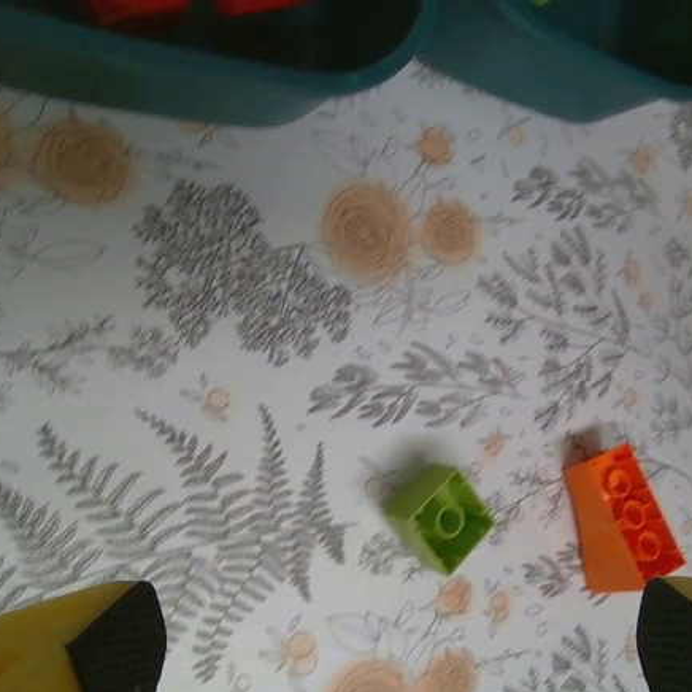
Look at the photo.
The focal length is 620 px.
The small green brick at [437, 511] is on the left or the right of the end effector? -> right
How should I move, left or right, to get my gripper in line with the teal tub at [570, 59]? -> right
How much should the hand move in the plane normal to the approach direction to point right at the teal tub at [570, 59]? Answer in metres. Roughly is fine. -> right 0.07, up 0.08
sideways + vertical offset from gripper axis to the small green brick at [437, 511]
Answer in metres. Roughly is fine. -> right 0.02, down 0.08
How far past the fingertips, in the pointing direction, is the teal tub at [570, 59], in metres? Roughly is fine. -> 0.19
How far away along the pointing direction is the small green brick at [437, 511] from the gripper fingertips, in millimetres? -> 128
